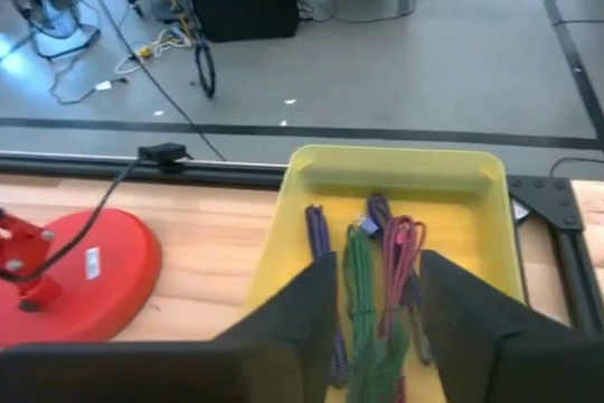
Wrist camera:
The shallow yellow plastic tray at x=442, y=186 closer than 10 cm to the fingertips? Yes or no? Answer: no
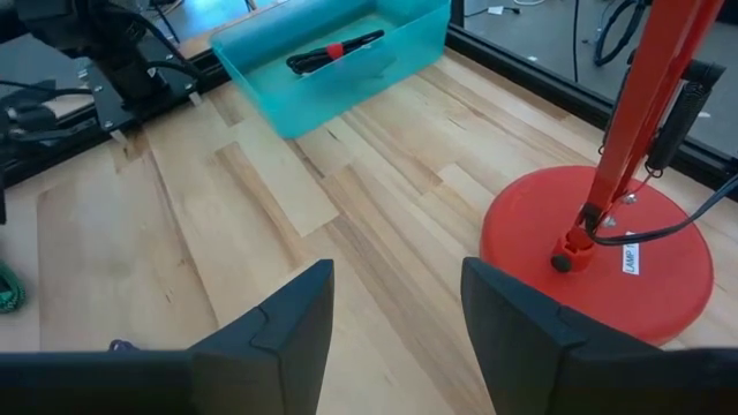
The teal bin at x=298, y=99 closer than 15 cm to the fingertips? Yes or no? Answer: no
